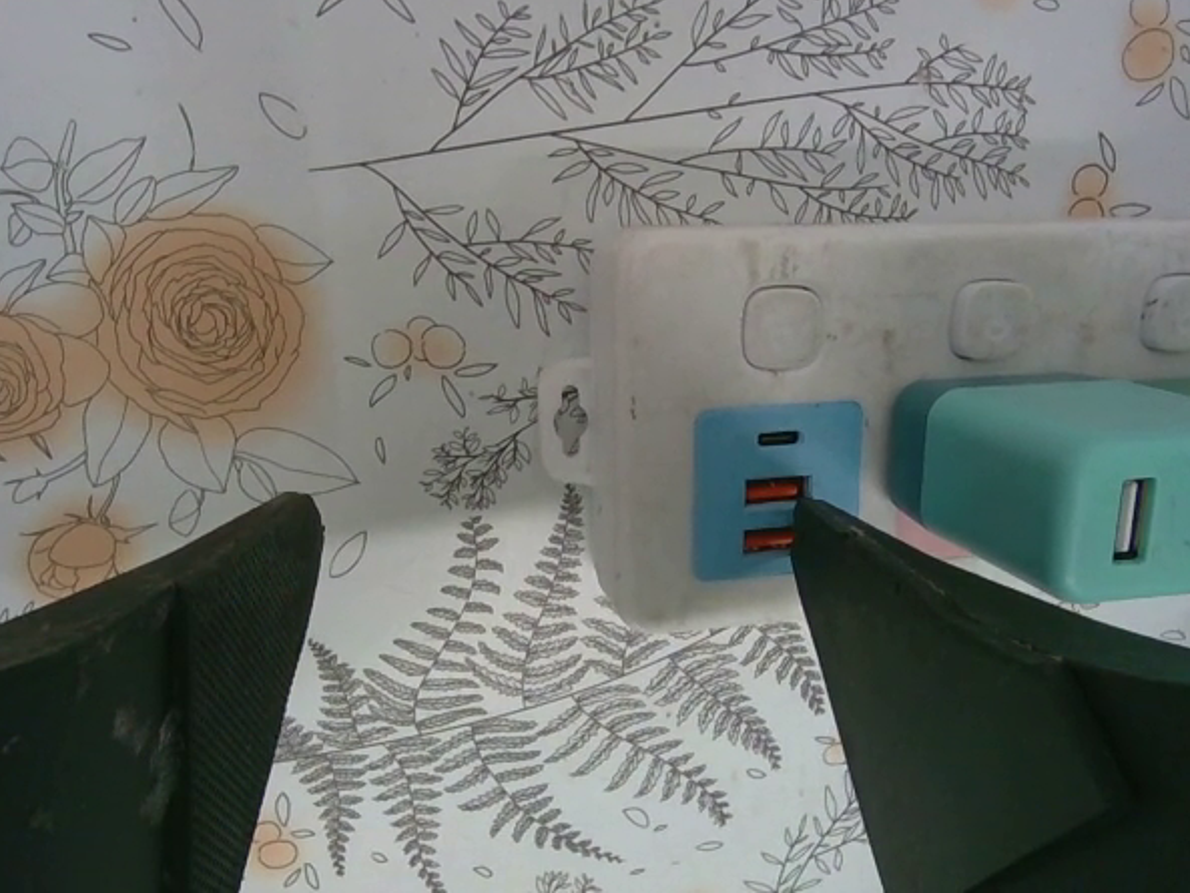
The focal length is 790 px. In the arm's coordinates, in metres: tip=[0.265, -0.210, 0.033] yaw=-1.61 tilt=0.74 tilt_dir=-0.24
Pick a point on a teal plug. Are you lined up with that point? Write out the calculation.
Teal plug: at (1064, 480)
Going straight down, the gripper lands at: (534, 480)
Error right in the image ≈ 0.064 m
Error up in the image ≈ 0.015 m
Image right, in the arm's axes = (cos(yaw), sin(yaw)) = (cos(-1.61), sin(-1.61)) = (-0.039, -0.999)
Image up, in the arm's axes = (-sin(yaw), cos(yaw)) = (0.999, -0.039)
Move = error right * image right + error up * image up = 0.064 * (-0.039, -0.999) + 0.015 * (0.999, -0.039) = (0.012, -0.065) m
New position = tip + move = (0.265, -0.210) + (0.012, -0.065) = (0.277, -0.275) m
Distance to move = sqrt(0.012^2 + (-0.065)^2) = 0.066 m
Lined up (within 0.02 m)? 0.066 >= 0.02, so no
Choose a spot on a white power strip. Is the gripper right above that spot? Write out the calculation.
White power strip: at (707, 316)
Going straight down, the gripper lands at: (534, 480)
Error right in the image ≈ 0.028 m
Error up in the image ≈ 0.037 m
Image right, in the arm's axes = (cos(yaw), sin(yaw)) = (cos(-1.61), sin(-1.61)) = (-0.039, -0.999)
Image up, in the arm's axes = (-sin(yaw), cos(yaw)) = (0.999, -0.039)
Move = error right * image right + error up * image up = 0.028 * (-0.039, -0.999) + 0.037 * (0.999, -0.039) = (0.036, -0.029) m
New position = tip + move = (0.265, -0.210) + (0.036, -0.029) = (0.301, -0.239) m
Distance to move = sqrt(0.036^2 + (-0.029)^2) = 0.046 m
Lined up (within 0.02 m)? 0.046 >= 0.02, so no
